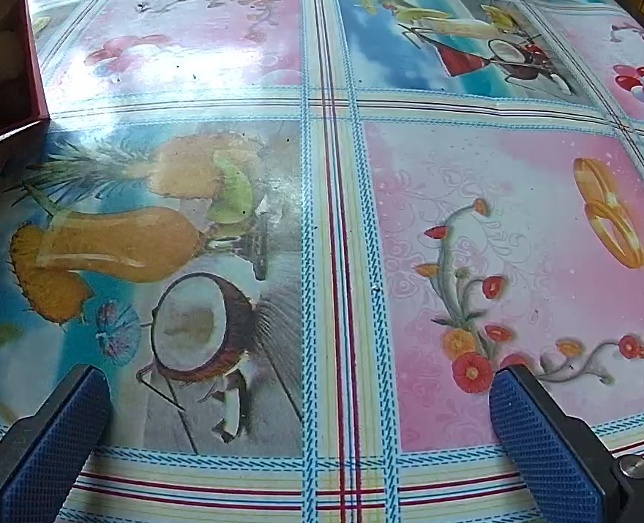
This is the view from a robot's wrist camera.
depth to the spot at (639, 49): 232 millimeters
the spot at (495, 232) observed depth: 146 millimeters
the spot at (87, 238) depth estimate: 138 millimeters
excess range of the spot at (440, 147) relative to the spot at (444, 271): 31 millimeters
viewer distance to the spot at (324, 98): 180 millimeters
the spot at (495, 232)–the spot at (639, 49) distance: 230 millimeters
camera range to the spot at (309, 207): 148 millimeters
